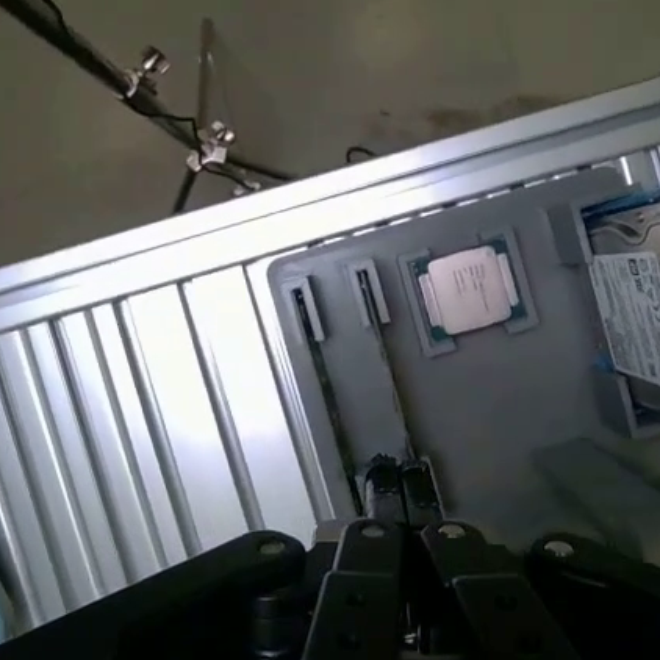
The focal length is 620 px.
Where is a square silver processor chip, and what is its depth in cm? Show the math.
Pixel: (469, 286)
Opposite edges: (423, 302), (512, 278)
Span in pixels = sqrt((512 - 423)^2 + (302 - 278)^2) = 92 px
True span: about 5.0 cm
Distance from the camera = focal length * true span / span in pixels = 620 * 5.0 / 92 = 33.7 cm
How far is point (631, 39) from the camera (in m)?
1.200
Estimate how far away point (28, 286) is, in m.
0.353
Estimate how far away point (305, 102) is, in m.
1.204
